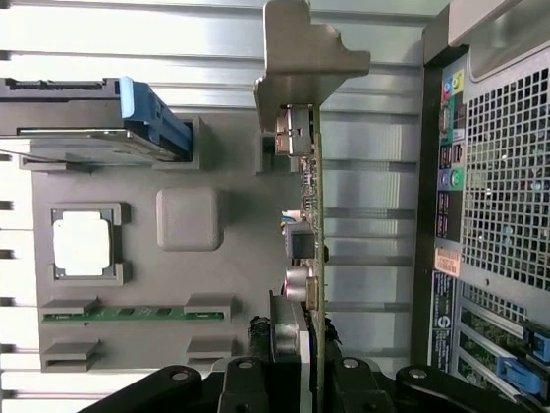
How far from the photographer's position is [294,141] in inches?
4.91

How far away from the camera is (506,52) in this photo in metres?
0.231

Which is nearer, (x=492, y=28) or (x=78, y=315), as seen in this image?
(x=492, y=28)

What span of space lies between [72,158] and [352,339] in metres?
0.256

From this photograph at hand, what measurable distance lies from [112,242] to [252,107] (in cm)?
15.4

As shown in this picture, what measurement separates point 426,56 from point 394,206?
119 millimetres

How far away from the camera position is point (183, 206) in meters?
0.172

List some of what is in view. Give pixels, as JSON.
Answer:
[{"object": "gpu", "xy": [312, 208]}]

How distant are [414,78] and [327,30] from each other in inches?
9.79

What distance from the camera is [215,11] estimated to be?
31.3 centimetres

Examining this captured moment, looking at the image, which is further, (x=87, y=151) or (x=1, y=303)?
(x=1, y=303)

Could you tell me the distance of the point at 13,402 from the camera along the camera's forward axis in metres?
0.320

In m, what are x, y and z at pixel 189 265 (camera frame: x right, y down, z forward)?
(-0.070, 0.048, 0.313)

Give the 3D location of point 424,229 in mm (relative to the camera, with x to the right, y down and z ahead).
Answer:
(119, 19, 307)

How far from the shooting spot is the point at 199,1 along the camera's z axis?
31.3 cm

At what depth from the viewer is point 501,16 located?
0.779 feet

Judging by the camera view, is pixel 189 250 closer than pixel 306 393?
No

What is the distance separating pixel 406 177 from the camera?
32.1 cm
